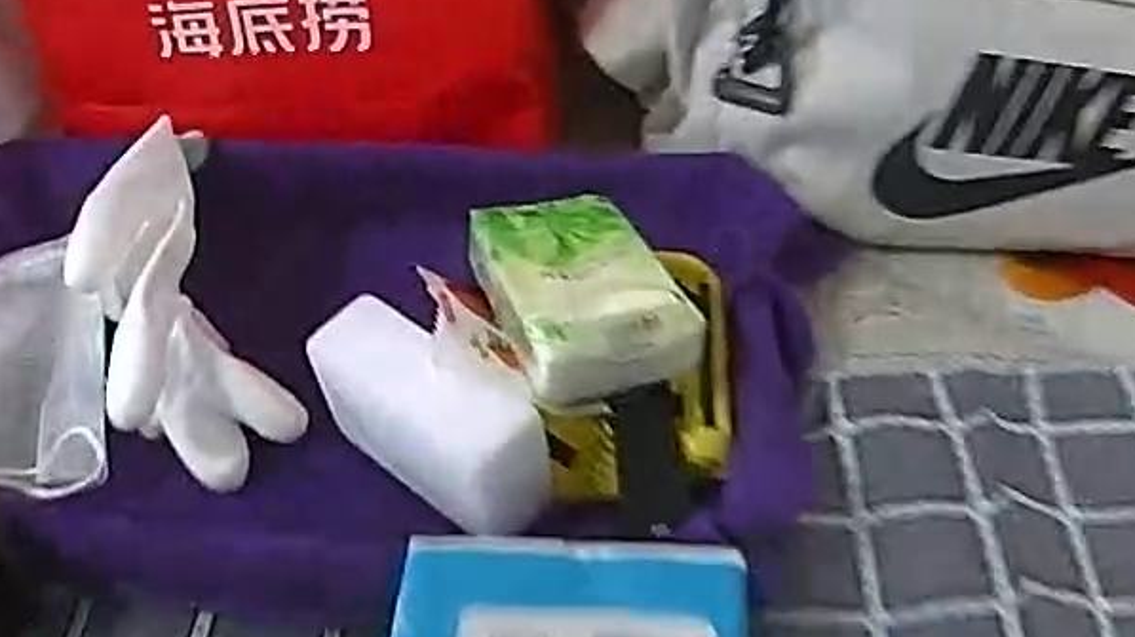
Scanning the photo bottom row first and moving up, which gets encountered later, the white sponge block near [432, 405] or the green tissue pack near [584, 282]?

the green tissue pack

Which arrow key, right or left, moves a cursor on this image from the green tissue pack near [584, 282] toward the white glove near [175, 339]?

left

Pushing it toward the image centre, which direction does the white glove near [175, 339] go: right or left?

right

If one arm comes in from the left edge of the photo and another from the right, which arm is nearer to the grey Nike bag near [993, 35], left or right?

right

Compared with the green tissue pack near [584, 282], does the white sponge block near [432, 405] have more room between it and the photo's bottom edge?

no

